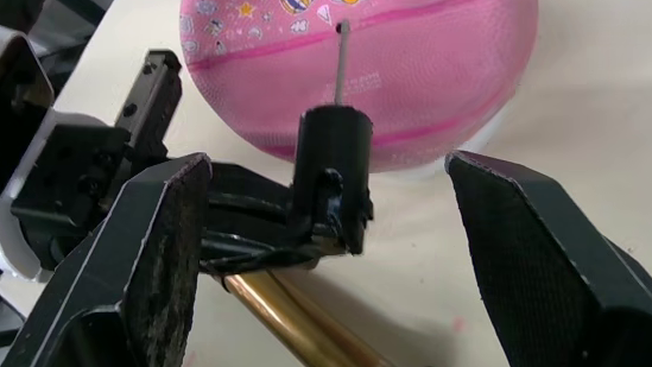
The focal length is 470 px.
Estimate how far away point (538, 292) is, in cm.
6.9
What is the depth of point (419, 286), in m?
0.24
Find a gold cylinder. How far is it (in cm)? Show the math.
Location: (347, 366)
Opposite edges: (291, 349), (324, 312)
Size in the image = sqrt((324 - 291)^2 + (349 - 312)^2) = 50 px
Physical size: about 2.5 cm
Depth = focal length * physical size / size in the image = 470 * 2.5 / 50 = 23.5 cm
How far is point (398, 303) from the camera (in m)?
0.24
